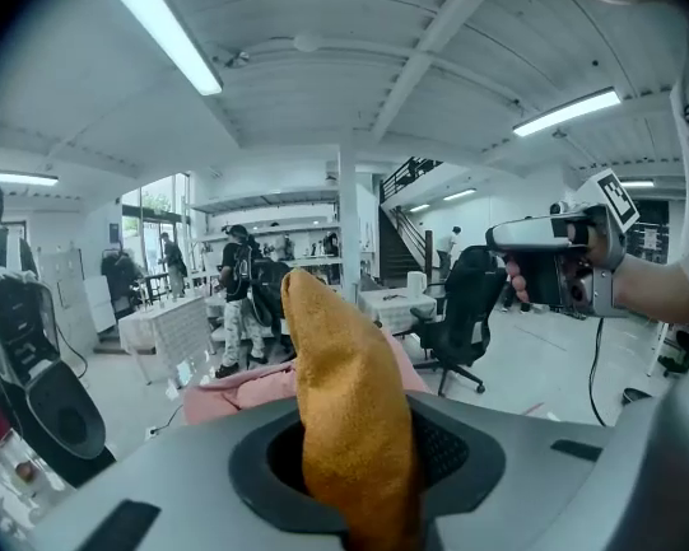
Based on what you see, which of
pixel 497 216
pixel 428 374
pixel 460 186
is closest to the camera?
pixel 428 374

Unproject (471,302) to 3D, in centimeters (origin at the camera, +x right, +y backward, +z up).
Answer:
(81.6, -107.3, -16.1)

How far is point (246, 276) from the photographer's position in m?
1.743

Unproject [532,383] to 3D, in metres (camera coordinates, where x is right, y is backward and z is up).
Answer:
(1.753, -1.139, -0.983)

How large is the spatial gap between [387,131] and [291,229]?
2.026m

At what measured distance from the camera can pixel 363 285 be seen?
2.588 m

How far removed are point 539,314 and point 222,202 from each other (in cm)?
524.3

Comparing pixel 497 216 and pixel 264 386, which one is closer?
pixel 264 386

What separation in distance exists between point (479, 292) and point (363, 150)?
2.510 m

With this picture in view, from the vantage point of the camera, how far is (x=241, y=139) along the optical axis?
2297 millimetres

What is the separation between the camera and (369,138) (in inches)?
98.82

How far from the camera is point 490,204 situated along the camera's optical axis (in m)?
3.558

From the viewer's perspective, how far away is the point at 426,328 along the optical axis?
4.615 feet

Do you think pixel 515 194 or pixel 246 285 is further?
pixel 515 194

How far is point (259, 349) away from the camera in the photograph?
1.963m

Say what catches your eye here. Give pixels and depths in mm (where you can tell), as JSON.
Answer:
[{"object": "pillow", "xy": [349, 412]}, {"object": "seat", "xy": [241, 386], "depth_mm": 425}]

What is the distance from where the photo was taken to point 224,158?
8.162 ft

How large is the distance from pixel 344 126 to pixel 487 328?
2.963m
